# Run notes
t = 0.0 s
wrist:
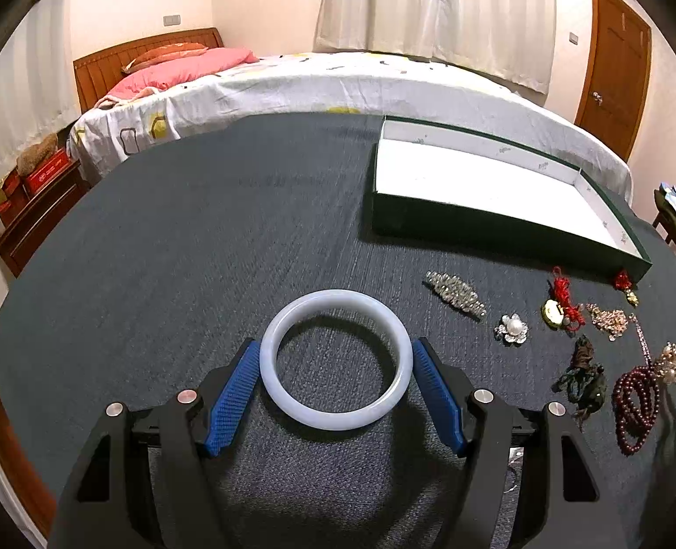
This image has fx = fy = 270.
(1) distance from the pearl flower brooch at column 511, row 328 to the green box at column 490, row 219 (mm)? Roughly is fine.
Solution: roughly 75 millimeters
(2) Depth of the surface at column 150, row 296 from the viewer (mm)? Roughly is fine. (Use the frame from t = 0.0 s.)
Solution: roughly 156 millimeters
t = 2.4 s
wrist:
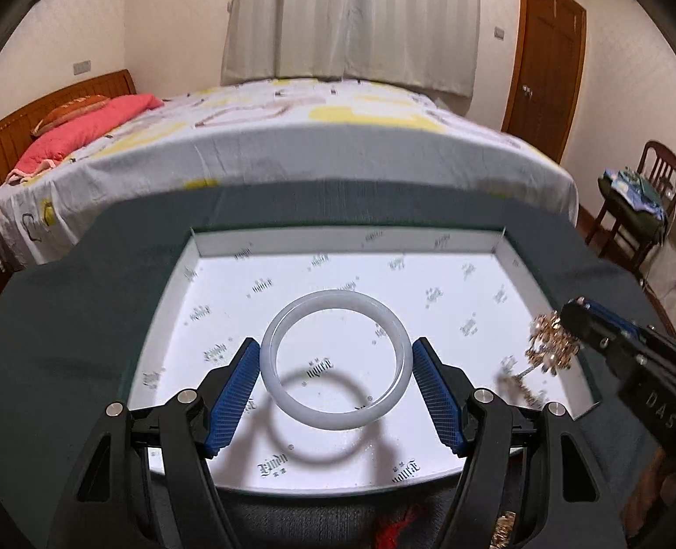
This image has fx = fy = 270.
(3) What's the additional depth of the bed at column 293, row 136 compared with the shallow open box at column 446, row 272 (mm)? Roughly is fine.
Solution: roughly 154 millimeters
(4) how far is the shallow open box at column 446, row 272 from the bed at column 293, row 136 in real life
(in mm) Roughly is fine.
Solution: roughly 326 millimeters
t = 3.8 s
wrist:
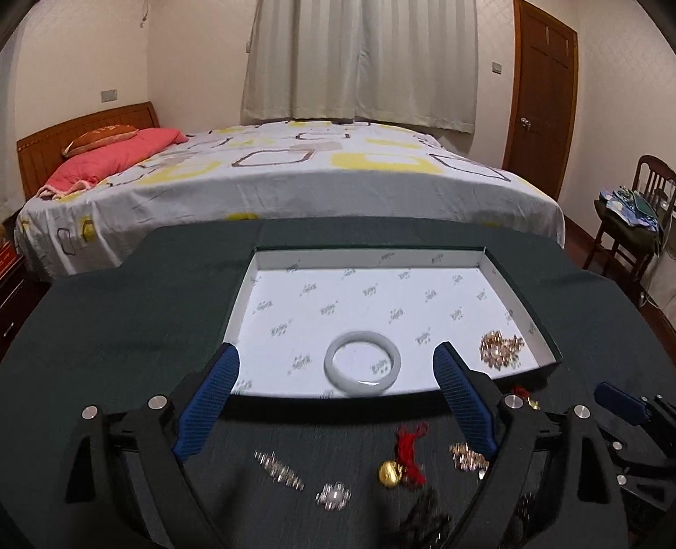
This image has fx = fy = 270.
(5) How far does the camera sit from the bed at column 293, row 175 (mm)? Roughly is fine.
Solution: roughly 532 millimeters
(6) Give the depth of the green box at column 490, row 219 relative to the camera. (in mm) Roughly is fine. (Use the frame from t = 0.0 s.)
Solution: roughly 162 millimeters
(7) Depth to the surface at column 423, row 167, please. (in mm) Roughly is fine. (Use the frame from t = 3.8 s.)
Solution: roughly 569 millimeters
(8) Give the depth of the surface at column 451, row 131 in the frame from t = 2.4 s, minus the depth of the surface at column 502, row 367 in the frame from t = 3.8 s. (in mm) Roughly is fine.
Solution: 199 millimeters
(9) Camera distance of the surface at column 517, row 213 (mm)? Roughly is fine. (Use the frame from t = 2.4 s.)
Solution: roughly 388 millimeters
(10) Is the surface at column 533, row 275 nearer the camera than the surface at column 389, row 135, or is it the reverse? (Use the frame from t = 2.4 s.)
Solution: the surface at column 533, row 275
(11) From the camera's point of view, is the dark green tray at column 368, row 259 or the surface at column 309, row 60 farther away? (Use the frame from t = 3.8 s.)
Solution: the surface at column 309, row 60
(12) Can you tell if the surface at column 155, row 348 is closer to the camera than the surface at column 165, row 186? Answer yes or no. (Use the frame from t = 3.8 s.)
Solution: yes
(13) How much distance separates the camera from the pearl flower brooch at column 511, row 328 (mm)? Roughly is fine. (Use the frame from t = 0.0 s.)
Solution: roughly 135 millimeters
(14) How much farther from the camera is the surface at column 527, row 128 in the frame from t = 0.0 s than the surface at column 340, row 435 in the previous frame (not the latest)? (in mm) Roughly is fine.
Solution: 279 millimeters
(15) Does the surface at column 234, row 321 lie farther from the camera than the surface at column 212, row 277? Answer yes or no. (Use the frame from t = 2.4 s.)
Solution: no
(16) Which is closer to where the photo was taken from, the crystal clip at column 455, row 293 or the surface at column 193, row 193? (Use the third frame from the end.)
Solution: the crystal clip at column 455, row 293
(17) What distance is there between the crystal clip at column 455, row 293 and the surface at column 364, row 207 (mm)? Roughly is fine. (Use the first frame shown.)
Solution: roughly 105 millimeters
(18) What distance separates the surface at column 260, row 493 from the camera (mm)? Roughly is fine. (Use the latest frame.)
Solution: roughly 140 millimeters
